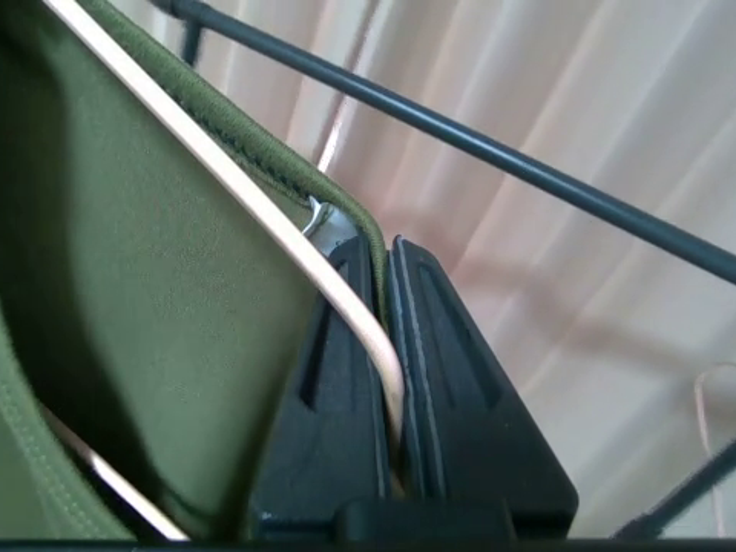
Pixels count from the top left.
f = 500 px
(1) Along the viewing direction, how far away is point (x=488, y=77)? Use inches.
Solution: about 25.5 inches
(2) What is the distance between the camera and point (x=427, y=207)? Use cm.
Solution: about 76.4 centimeters
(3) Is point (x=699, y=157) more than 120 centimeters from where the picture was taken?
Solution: nope
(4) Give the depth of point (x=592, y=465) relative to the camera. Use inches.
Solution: about 34.2 inches
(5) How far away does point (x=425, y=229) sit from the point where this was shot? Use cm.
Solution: about 78.0 centimeters
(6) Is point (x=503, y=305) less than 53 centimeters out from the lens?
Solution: nope
